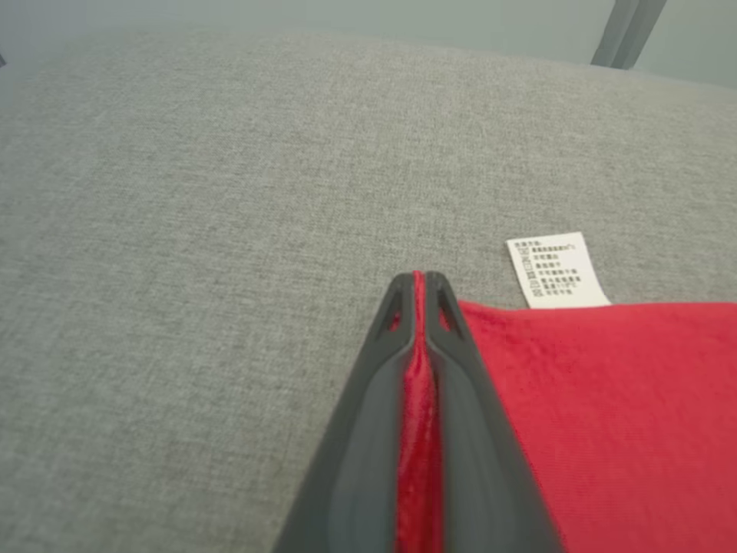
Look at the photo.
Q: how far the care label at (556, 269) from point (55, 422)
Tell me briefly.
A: I get 14.6 cm.
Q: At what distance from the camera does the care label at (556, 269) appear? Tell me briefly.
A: It's about 11.6 cm away.
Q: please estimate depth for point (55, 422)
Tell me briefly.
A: Somewhere near 9.9 cm.
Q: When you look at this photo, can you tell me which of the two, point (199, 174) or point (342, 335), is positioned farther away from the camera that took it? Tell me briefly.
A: point (199, 174)
